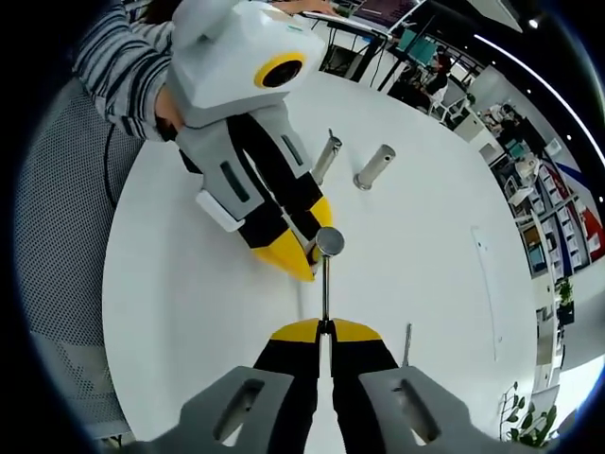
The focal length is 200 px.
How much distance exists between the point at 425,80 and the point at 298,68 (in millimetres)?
2392

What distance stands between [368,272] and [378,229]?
0.057 metres

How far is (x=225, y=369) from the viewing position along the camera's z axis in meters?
0.120

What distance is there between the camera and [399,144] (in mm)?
340

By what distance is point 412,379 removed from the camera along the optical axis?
1.81 inches

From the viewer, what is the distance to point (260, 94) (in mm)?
88

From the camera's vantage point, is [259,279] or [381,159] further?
[381,159]

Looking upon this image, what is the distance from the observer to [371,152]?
29.1 cm

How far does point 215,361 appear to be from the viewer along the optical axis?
12.0 cm

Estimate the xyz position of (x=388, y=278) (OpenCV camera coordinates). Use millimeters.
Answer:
(82, 52, 204)

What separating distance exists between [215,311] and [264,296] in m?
0.044

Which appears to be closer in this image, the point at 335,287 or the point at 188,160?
the point at 188,160

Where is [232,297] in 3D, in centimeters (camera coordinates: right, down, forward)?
(-6.8, 5.4, 14.8)

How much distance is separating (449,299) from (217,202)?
295mm

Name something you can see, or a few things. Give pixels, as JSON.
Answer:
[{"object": "cotter pin", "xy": [325, 284]}]

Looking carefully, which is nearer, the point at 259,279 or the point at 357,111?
the point at 259,279

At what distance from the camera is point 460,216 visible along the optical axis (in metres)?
0.320

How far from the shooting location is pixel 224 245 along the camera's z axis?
0.164 meters
